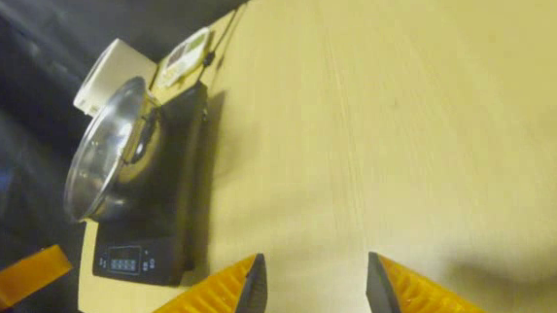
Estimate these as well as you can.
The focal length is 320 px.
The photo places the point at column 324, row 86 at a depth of 364 mm.
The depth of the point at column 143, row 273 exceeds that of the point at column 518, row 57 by 137 mm.
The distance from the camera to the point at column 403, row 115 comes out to 280 mm.
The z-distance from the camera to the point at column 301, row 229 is 295 mm.
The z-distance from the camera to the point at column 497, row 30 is 244 mm.
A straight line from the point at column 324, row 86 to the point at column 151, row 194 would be 291 mm long.
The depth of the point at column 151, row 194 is 417 mm.
